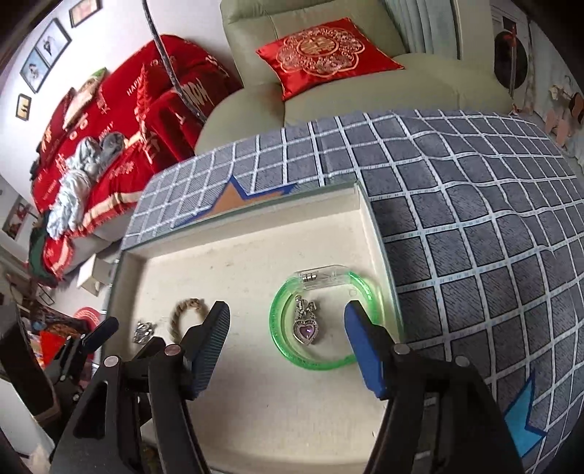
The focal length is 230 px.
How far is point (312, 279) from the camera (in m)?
0.162
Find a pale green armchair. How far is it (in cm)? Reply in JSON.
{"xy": [394, 91], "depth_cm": 41.3}
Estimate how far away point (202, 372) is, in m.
0.071
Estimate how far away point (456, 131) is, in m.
0.194
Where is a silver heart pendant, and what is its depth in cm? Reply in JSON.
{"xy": [305, 330], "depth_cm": 14.8}
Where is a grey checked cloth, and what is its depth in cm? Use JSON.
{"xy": [459, 229], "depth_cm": 14.7}
